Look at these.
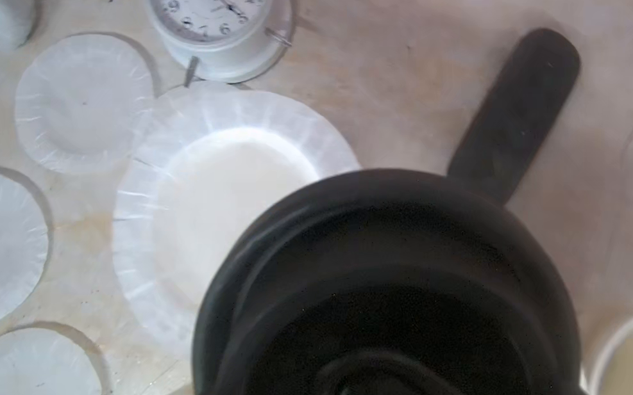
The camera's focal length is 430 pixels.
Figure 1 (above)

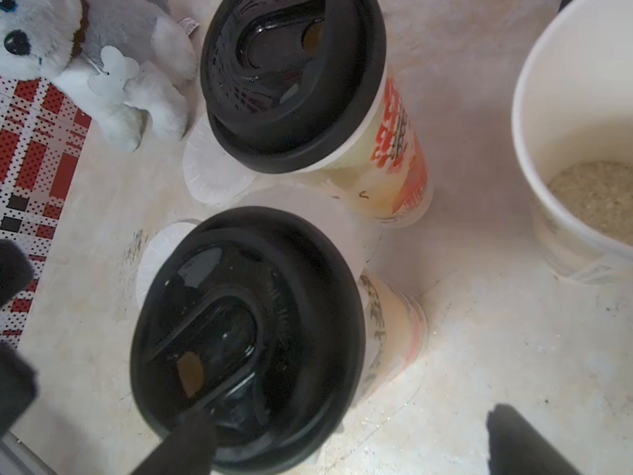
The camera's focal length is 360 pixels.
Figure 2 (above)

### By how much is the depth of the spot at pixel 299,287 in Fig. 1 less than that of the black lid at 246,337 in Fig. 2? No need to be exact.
4 centimetres.

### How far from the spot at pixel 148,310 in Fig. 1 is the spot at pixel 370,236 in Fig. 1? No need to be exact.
15 centimetres.

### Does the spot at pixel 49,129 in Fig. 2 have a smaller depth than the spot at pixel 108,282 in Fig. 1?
No.

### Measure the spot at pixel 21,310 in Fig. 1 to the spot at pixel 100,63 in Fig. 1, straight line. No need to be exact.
21 centimetres.

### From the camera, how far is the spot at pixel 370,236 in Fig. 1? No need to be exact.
9 centimetres.

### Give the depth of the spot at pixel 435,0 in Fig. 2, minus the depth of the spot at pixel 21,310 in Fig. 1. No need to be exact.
-8 centimetres.

